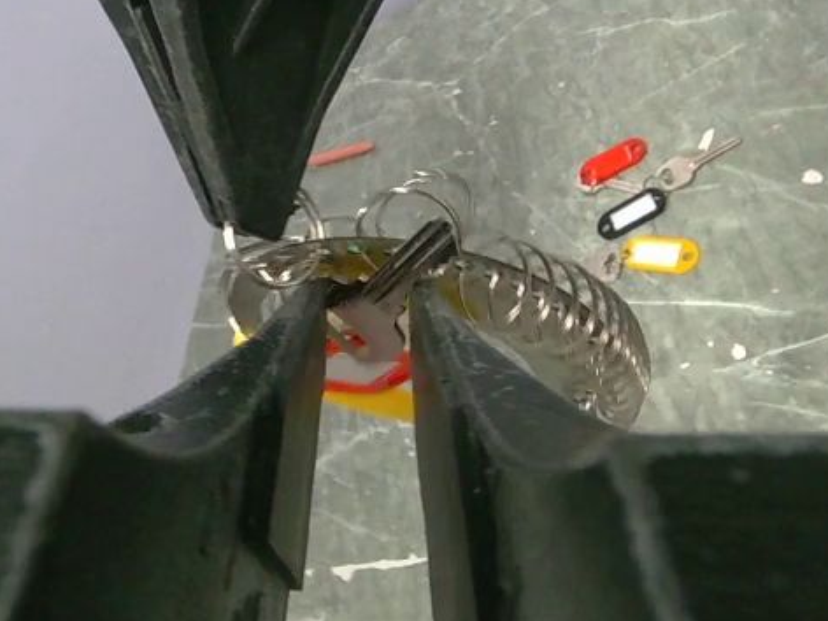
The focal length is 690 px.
Prompt: Measure the sideways offset of the silver key at pixel column 674, row 176 from the jaws.
Options: 0.19 m right | 0.19 m left
Response: 0.19 m right

Prompt: From the wrist camera view, is the yellow-tagged key at pixel column 669, row 255 on the gripper's left side?
Options: No | Yes
Response: No

Prompt: how far away is the silver key at pixel column 674, row 176 from the camera in this shot
Options: 0.04 m | 0.09 m | 0.20 m | 0.44 m
Response: 0.44 m

Prompt: How far is the yellow-tagged key at pixel column 669, row 255 beyond where the jaws currently end, along the gripper axis?
Options: 0.17 m | 0.10 m
Response: 0.17 m

